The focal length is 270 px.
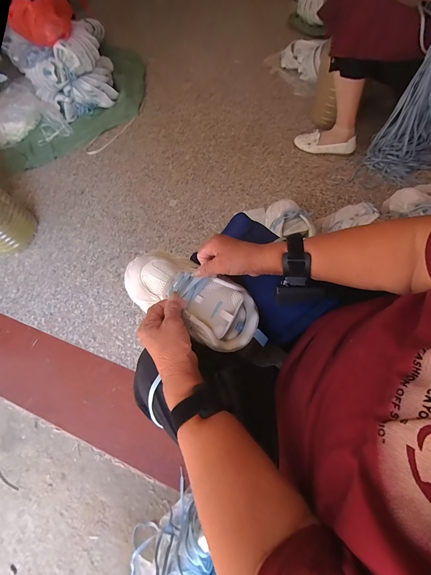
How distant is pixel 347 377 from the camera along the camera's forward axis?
0.28 meters

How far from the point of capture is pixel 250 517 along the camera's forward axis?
243mm

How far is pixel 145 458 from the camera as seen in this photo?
2.521 ft

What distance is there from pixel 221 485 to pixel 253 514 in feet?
0.11

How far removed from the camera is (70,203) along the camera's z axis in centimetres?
113.9

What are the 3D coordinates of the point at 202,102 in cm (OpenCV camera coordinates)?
(-6.0, -90.9, 125.6)

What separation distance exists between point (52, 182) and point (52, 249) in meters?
0.36

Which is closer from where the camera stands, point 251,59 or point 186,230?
point 186,230

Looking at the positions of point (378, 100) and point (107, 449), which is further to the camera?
point (378, 100)

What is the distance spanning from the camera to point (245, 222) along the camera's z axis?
1.699ft

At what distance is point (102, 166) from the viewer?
120.5 cm

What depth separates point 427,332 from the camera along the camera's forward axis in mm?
228

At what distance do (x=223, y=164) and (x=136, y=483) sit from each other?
1.13 meters

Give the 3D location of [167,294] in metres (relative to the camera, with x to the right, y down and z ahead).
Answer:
(-0.077, 0.008, 0.440)

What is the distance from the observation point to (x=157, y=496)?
2.492ft

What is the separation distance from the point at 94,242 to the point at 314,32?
152.9 centimetres

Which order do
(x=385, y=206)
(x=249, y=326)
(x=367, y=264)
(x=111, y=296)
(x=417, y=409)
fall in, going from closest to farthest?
(x=417, y=409)
(x=367, y=264)
(x=249, y=326)
(x=385, y=206)
(x=111, y=296)

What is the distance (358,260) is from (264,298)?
0.539 feet

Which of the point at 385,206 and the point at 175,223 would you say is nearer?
the point at 385,206

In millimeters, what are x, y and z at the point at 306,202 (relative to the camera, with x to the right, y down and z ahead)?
(347, -330, 993)

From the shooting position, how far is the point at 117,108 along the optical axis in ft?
4.17

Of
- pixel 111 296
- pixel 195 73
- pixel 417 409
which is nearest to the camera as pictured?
pixel 417 409

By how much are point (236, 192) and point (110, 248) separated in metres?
0.54
